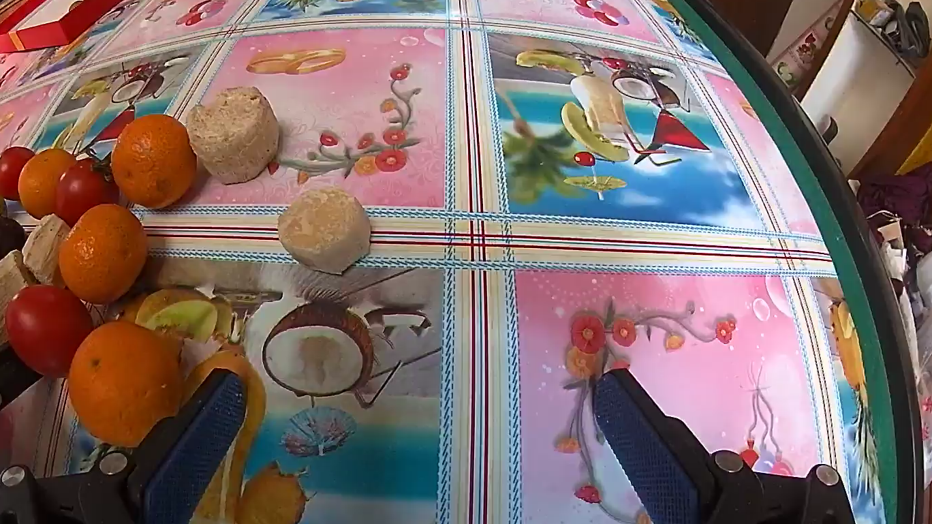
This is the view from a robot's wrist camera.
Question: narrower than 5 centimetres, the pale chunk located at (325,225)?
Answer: Yes

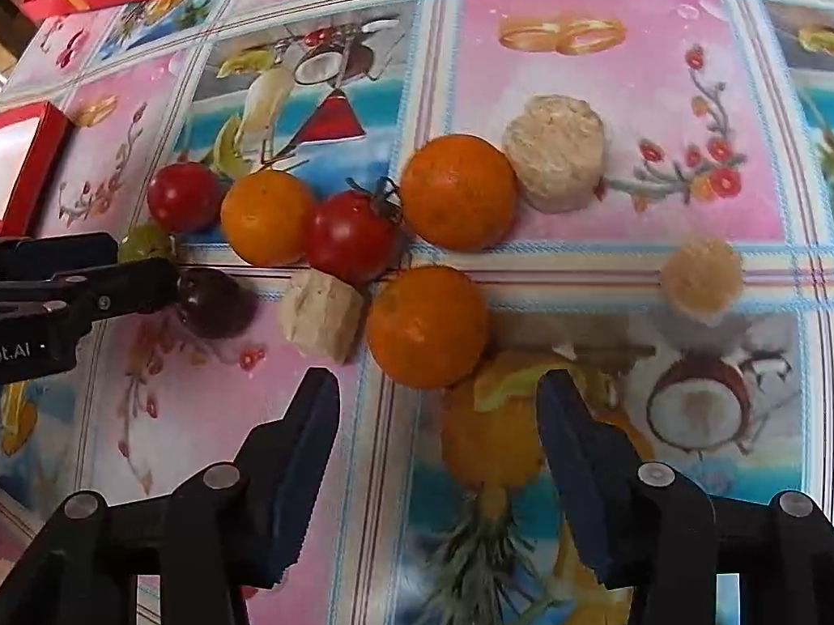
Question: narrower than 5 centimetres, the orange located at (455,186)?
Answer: Yes

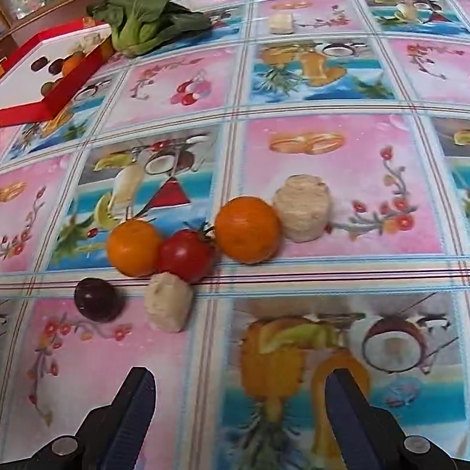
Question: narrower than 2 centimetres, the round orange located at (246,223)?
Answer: No

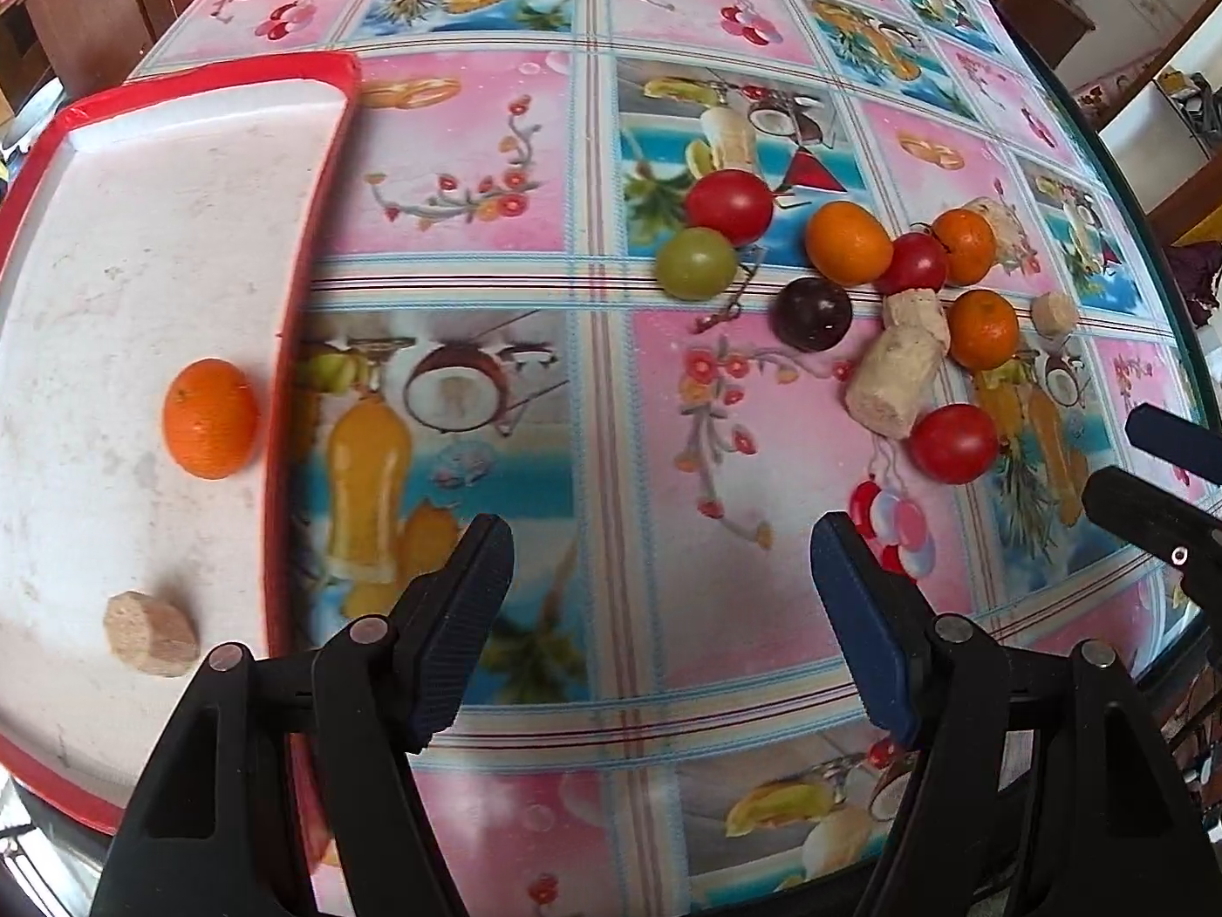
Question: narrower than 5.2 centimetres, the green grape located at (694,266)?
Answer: Yes

